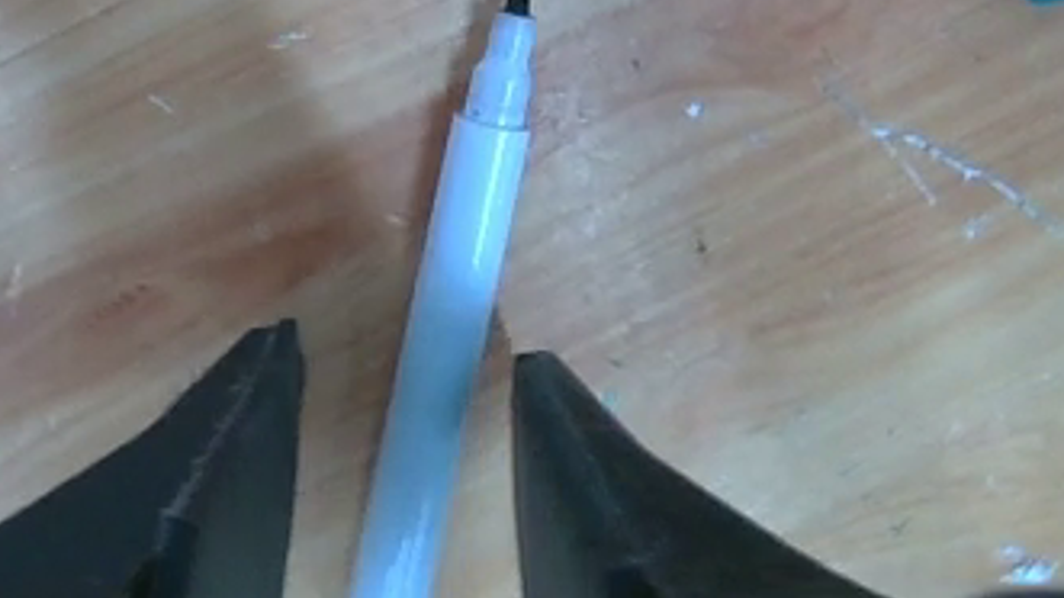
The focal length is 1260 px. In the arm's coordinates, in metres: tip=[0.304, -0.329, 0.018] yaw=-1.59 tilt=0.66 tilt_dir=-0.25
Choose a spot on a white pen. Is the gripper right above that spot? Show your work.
White pen: pixel (486, 149)
Spot straight below the gripper: (395, 364)
Gap right in the picture ≈ 0.009 m
Gap up in the picture ≈ 0.026 m
Picture right, in the arm's axes = (cos(yaw), sin(yaw)) = (cos(-1.59), sin(-1.59)) = (-0.019, -1.000)
Picture up, in the arm's axes = (-sin(yaw), cos(yaw)) = (1.000, -0.019)
Move = gap right × picture right + gap up × picture up = 0.009 × (-0.019, -1.000) + 0.026 × (1.000, -0.019) = (0.026, -0.009) m
Target = tip + move = (0.304, -0.329) + (0.026, -0.009) = (0.330, -0.338) m
Distance to move = √(0.026² + (-0.009)²) = 0.028 m
Lined up (within 0.02 m)? 0.028 ≥ 0.02, so no
